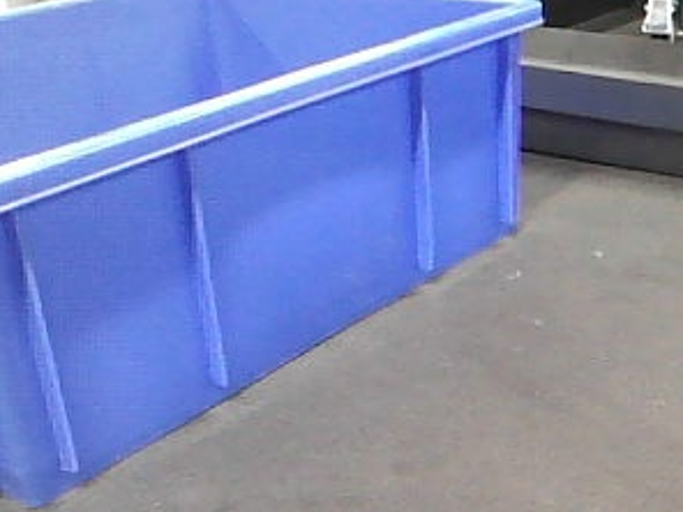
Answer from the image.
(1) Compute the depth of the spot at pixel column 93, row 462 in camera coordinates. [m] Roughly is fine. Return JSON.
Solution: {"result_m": 0.60}
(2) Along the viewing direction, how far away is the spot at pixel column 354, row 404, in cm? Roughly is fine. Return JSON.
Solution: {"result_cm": 65}
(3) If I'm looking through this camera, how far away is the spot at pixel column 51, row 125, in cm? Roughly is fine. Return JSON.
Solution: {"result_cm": 88}
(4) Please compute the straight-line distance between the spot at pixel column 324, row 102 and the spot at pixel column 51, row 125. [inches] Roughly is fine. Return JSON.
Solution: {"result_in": 12}
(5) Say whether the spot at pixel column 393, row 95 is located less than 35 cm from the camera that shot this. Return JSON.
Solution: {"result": false}
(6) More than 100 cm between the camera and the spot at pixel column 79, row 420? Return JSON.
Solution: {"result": false}
